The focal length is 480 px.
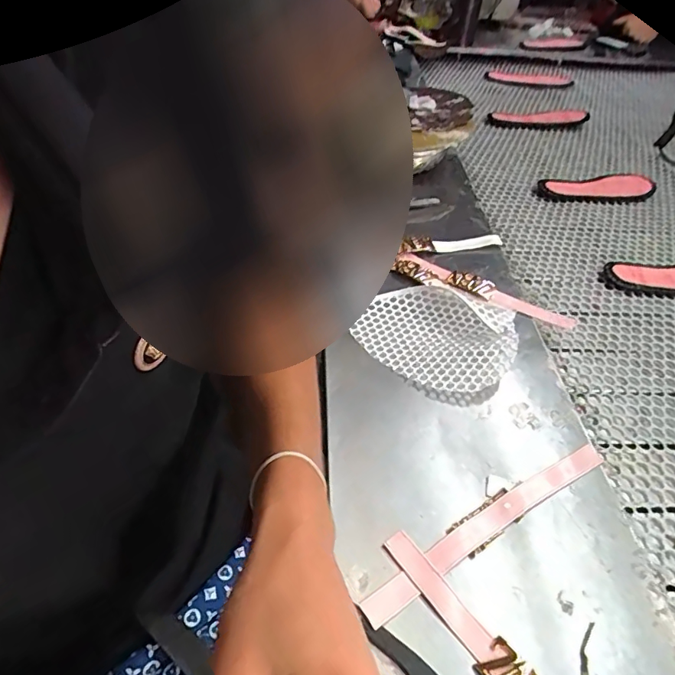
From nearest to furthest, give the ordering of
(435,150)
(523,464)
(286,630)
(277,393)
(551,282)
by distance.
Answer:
(286,630), (277,393), (523,464), (551,282), (435,150)

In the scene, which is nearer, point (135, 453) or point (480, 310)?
point (135, 453)

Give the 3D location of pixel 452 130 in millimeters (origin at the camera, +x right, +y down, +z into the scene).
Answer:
(180, -324, 754)

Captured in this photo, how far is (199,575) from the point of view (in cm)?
43.0

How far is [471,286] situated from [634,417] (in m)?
0.225

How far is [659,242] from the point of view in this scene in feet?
2.445

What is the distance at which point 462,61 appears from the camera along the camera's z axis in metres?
1.285

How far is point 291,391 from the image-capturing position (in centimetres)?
31.3

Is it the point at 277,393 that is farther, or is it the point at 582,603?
the point at 582,603

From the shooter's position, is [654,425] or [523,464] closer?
[523,464]

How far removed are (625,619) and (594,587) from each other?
2.6cm

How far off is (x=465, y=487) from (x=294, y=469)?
224mm

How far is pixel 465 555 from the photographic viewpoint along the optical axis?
14.73 inches

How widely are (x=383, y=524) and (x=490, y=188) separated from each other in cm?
63.2

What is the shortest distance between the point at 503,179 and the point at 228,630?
0.837m

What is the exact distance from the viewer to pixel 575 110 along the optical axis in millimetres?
1045

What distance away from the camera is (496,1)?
131.4cm

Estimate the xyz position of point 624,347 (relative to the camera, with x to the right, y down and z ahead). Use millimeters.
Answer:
(344, 12, 579)

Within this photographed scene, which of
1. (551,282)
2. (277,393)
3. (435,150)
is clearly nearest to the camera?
(277,393)

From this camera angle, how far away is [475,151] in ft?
2.964

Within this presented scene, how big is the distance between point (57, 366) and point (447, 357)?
0.399m

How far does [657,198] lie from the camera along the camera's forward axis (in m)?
0.867

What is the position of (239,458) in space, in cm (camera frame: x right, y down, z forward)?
(-10.6, 13.2, 52.5)
